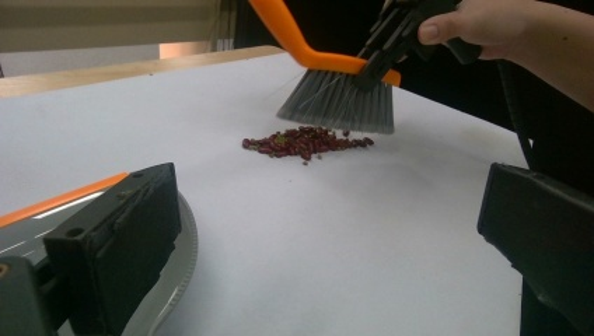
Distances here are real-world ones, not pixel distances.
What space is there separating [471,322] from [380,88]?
23.2 centimetres

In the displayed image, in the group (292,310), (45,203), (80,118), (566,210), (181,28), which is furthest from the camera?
(181,28)

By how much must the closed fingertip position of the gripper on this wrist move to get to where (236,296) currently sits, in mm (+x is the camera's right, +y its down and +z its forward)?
(-48, 79, 80)

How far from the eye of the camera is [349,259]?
0.768 ft

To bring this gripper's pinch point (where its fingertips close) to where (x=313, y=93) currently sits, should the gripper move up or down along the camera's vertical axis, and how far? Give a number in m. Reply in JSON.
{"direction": "up", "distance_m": 0.080}

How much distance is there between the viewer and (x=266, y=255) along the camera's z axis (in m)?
0.22

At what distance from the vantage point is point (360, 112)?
330 millimetres

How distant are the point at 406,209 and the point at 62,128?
348mm

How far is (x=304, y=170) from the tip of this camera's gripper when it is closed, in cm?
20.9

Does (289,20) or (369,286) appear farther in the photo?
(289,20)

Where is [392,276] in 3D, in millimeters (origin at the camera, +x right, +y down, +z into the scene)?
(72, 82, 228)

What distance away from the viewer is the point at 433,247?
0.862 feet

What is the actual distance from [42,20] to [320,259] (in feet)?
5.05

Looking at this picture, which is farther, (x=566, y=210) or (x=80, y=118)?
(x=80, y=118)

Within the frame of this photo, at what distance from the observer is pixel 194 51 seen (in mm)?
1762

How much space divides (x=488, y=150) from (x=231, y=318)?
0.44 meters

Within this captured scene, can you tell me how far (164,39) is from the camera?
158.8cm

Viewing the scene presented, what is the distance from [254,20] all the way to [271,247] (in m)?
1.46

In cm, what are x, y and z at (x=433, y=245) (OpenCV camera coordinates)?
(11.9, 6.8, 26.4)

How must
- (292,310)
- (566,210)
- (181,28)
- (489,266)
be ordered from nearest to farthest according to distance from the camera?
(566,210) < (292,310) < (489,266) < (181,28)

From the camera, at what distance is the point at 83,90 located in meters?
0.36

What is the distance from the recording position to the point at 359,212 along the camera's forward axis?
282 mm

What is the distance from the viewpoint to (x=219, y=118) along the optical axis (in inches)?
14.71

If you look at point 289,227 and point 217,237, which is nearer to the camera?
point 217,237

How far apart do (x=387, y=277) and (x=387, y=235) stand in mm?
45

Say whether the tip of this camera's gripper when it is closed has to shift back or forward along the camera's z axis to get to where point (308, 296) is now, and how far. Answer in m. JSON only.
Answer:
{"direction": "forward", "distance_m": 0.090}

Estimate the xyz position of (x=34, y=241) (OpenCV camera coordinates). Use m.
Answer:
(-0.163, 0.046, 0.187)
